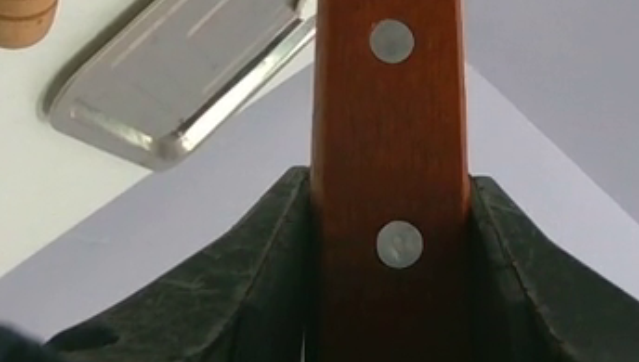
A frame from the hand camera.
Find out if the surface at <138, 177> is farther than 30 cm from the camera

Yep.

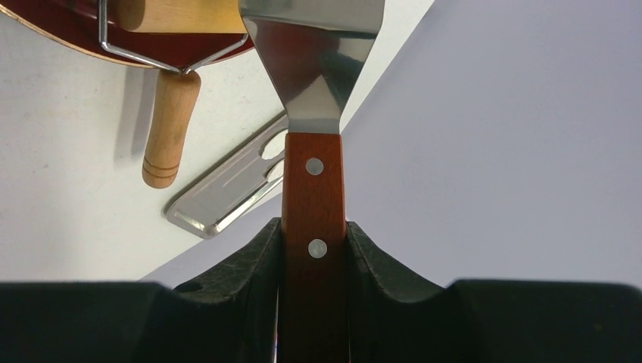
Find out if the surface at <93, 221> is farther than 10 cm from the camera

Yep.

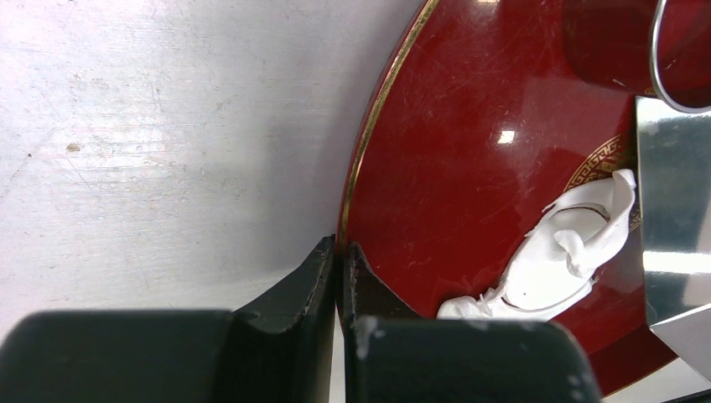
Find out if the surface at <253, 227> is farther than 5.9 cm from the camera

Yep.

